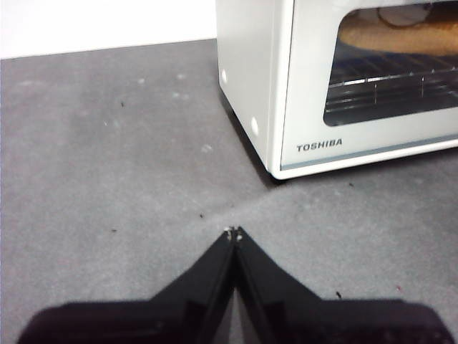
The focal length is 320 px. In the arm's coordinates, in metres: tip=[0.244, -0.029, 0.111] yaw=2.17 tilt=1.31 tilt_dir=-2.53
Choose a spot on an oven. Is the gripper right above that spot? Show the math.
Oven: at (286, 86)
Going straight down, the gripper lands: below the image
Error right in the image ≈ 0.035 m
Error up in the image ≈ 0.132 m
Image right, in the arm's axes = (cos(yaw), sin(yaw)) = (cos(2.17), sin(2.17)) = (-0.564, 0.826)
Image up, in the arm's axes = (-sin(yaw), cos(yaw)) = (-0.826, -0.564)
Move = error right × image right + error up × image up = 0.035 × (-0.564, 0.826) + 0.132 × (-0.826, -0.564) = (-0.129, -0.046) m
Goal = tip + move = (0.244, -0.029) + (-0.129, -0.046) = (0.115, -0.075) m
Length of the move = √((-0.129)² + (-0.046)²) = 0.137 m
Lined up (within 0.02 m)? 0.137 ≥ 0.02, so no
